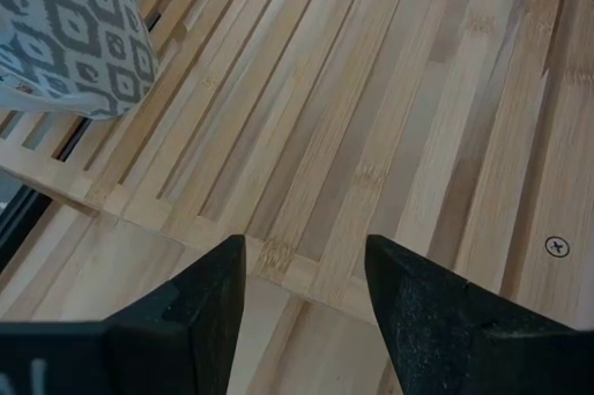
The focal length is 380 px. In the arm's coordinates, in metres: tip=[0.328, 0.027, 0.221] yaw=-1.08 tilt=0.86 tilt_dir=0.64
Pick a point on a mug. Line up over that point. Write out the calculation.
Mug: pixel (50, 31)
Spot straight below the gripper: (324, 300)
Error right in the picture ~ -0.108 m
Error up in the picture ~ 0.102 m
Picture right, in the arm's axes = (cos(yaw), sin(yaw)) = (cos(-1.08), sin(-1.08)) = (0.471, -0.882)
Picture up, in the arm's axes = (-sin(yaw), cos(yaw)) = (0.882, 0.471)
Move = error right * picture right + error up * picture up = -0.108 * (0.471, -0.882) + 0.102 * (0.882, 0.471) = (0.039, 0.143) m
Goal = tip + move = (0.328, 0.027) + (0.039, 0.143) = (0.367, 0.170) m
Length of the move = sqrt(0.039**2 + 0.143**2) = 0.148 m
Lined up before the move (within 0.02 m)? 0.148 >= 0.02, so no
